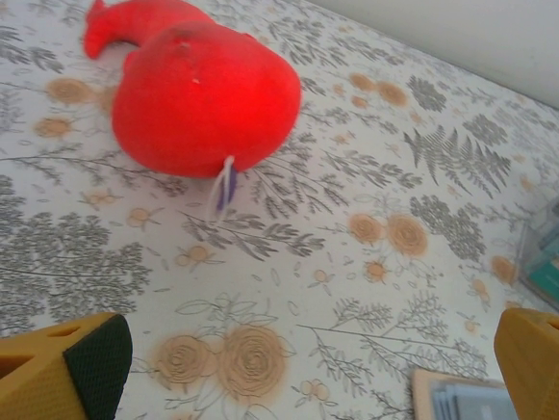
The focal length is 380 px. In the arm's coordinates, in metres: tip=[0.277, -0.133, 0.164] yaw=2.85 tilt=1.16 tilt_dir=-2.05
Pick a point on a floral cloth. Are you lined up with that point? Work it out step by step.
Floral cloth: pixel (356, 266)
Going straight down, the gripper lands at: (205, 418)
Offset right in the picture ≈ 0.101 m
Offset up in the picture ≈ 0.108 m
Picture right, in the arm's axes = (cos(yaw), sin(yaw)) = (cos(2.85), sin(2.85)) = (-0.958, 0.287)
Picture up, in the arm's axes = (-sin(yaw), cos(yaw)) = (-0.287, -0.958)
Move = offset right × picture right + offset up × picture up = 0.101 × (-0.958, 0.287) + 0.108 × (-0.287, -0.958) = (-0.128, -0.074) m
New position = tip + move = (0.277, -0.133) + (-0.128, -0.074) = (0.149, -0.207) m
Length of the move = √((-0.128)² + (-0.074)²) = 0.148 m
Lined up (within 0.02 m)? 0.148 ≥ 0.02, so no
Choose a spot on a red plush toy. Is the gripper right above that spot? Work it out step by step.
Red plush toy: pixel (206, 97)
Going straight down, the gripper lands at: (205, 418)
Offset right in the picture ≈ -0.038 m
Offset up in the picture ≈ 0.146 m
Picture right, in the arm's axes = (cos(yaw), sin(yaw)) = (cos(2.85), sin(2.85)) = (-0.958, 0.287)
Picture up, in the arm's axes = (-sin(yaw), cos(yaw)) = (-0.287, -0.958)
Move = offset right × picture right + offset up × picture up = -0.038 × (-0.958, 0.287) + 0.146 × (-0.287, -0.958) = (-0.005, -0.151) m
New position = tip + move = (0.277, -0.133) + (-0.005, -0.151) = (0.272, -0.284) m
Length of the move = √((-0.005)² + (-0.151)²) = 0.151 m
Lined up (within 0.02 m)? 0.151 ≥ 0.02, so no
